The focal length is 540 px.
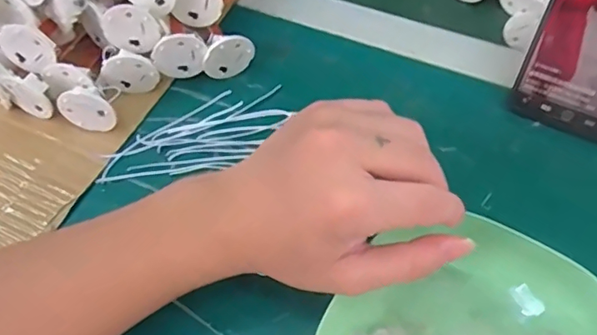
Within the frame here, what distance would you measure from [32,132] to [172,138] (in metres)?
0.106

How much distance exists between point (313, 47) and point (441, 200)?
201mm

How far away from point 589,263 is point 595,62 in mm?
126

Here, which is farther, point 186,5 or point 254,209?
point 186,5

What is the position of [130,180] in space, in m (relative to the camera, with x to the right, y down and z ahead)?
(-0.111, 0.009, 0.358)

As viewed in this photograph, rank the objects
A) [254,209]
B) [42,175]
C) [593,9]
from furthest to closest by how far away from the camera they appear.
[42,175], [593,9], [254,209]

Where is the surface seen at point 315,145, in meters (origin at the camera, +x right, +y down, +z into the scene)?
(0.007, -0.009, 0.233)

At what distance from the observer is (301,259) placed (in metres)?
0.243

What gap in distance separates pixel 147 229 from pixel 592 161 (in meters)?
0.279

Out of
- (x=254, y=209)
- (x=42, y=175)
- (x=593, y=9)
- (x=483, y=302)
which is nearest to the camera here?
(x=254, y=209)

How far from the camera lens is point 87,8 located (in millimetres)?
374

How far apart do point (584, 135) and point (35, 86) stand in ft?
1.205

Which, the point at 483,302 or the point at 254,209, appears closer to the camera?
the point at 254,209

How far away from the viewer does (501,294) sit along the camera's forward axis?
300 millimetres

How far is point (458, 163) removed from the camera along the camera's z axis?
350mm

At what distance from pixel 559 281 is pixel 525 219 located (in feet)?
0.165

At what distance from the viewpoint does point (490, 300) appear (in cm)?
30.0

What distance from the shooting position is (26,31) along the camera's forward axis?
0.349m

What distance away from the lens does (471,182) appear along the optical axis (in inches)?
13.52

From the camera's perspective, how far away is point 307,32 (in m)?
0.415

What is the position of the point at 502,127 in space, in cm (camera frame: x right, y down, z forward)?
(13.9, -2.7, 36.5)

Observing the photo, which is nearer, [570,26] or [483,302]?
[483,302]

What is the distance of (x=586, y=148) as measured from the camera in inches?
13.84
